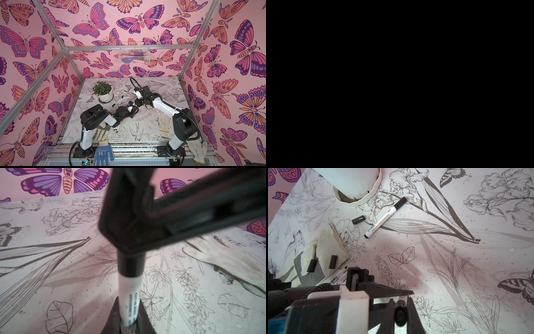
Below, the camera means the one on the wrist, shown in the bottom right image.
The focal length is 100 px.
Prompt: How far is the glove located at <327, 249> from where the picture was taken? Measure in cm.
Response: 27.6

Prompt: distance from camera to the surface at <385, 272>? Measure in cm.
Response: 22.7

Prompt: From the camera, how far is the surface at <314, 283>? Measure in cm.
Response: 26.6

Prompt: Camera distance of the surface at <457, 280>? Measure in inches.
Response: 7.5

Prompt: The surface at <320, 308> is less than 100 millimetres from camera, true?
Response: Yep

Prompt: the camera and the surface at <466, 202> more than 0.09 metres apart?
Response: Yep

